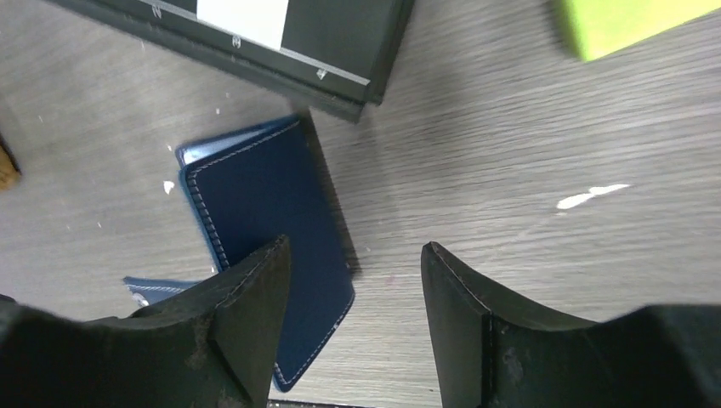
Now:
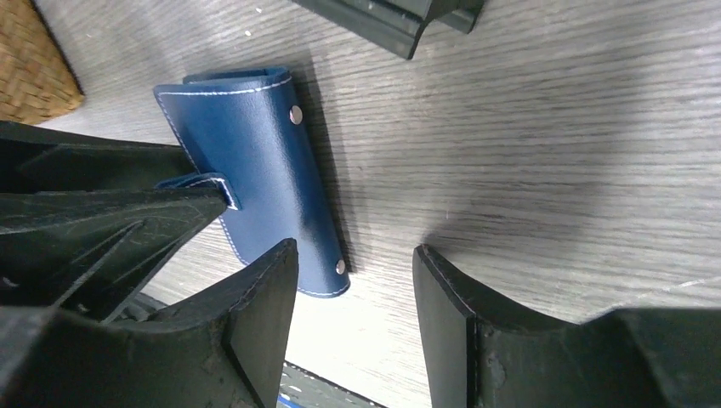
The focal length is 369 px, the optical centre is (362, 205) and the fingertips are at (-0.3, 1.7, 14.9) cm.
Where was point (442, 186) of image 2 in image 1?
[375, 202]
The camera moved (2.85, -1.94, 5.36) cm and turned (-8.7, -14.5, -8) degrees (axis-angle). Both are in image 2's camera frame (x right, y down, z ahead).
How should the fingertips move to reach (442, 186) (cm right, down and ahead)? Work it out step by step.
In image 1: (375, 202)
Lens distortion: small
Without the rotation = (375, 202) rotated by (8.7, 14.5, 8) degrees = (476, 153)
Parallax in x = 476 - 442 = 34 px
Pixels from centre = 476 - 362 = 114 px
Depth = (focal length * move right - pixels from centre * move ahead) / parallax = (369 * 2.85 - 114 * 5.36) / 34 = (1051.65 - 611.04) / 34 = 440.61 / 34 = 13.0 cm
Right of the camera = (x - centre x) * depth / focal length = (442 - 362) * 13.0 / 369 = 2.8 cm
Down from the camera = (y - centre y) * depth / focal length = (186 - 205) * 13.0 / 369 = -0.7 cm
From the fingertips = (right, down, depth) - fingertips = (2.8, -0.7, 13.0) - (-0.3, 1.7, 14.9) = (3.1, -2.4, -1.9) cm
Between the fingers? no
